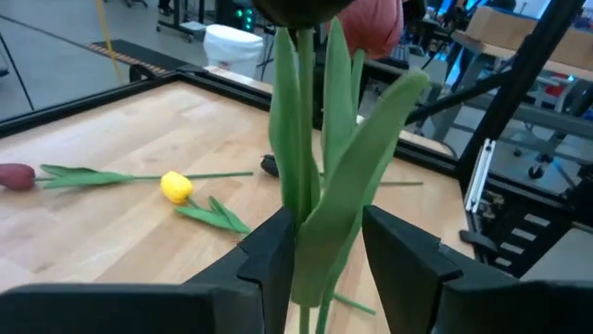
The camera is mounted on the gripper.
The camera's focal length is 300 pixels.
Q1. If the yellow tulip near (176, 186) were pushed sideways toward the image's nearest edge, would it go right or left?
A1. Left

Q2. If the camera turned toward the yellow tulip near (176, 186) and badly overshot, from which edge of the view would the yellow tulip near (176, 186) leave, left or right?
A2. Right

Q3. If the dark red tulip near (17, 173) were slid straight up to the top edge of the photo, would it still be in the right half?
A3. No

